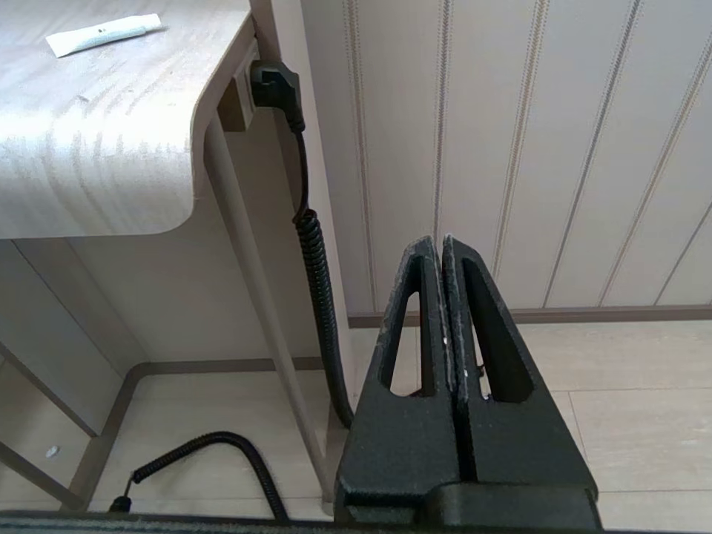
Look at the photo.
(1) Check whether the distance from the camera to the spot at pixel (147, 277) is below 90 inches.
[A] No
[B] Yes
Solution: B
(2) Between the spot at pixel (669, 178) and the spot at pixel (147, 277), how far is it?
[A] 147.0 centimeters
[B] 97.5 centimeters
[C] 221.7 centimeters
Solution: B
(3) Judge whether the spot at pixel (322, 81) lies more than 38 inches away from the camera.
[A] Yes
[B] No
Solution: B
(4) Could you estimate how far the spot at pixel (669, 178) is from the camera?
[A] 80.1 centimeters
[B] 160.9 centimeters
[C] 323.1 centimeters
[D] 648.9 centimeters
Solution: A
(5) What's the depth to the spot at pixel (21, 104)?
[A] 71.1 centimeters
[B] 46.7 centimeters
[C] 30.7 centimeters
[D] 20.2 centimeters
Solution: C
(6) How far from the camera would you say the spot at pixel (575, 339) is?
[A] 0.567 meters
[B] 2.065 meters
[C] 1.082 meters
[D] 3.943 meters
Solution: C
